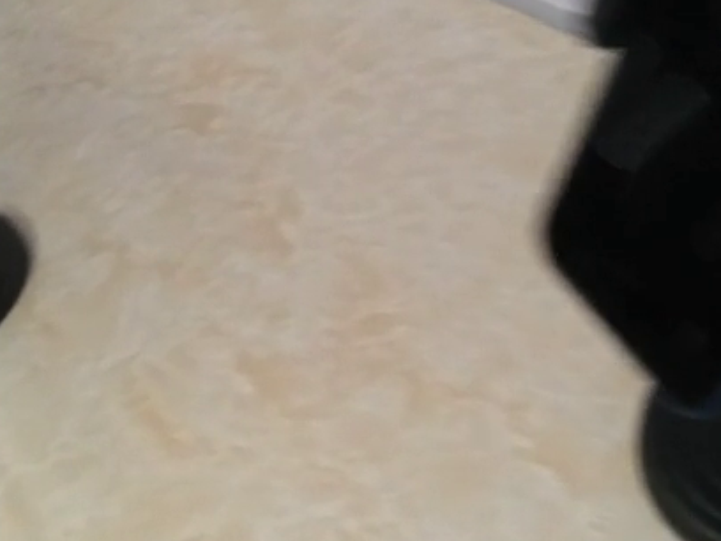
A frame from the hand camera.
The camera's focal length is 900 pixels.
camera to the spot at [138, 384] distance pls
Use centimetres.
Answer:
43.7 centimetres.
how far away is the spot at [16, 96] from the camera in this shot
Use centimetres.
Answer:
I'd say 62.7 centimetres.
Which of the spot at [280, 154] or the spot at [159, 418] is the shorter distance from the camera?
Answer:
The spot at [159, 418] is the nearer one.
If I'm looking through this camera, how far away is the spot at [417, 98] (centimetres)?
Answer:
The camera is 52.2 centimetres from the spot at [417, 98].
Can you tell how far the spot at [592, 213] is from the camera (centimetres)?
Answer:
Maybe 22.7 centimetres.
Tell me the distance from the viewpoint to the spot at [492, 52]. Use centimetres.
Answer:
Around 53.3 centimetres.
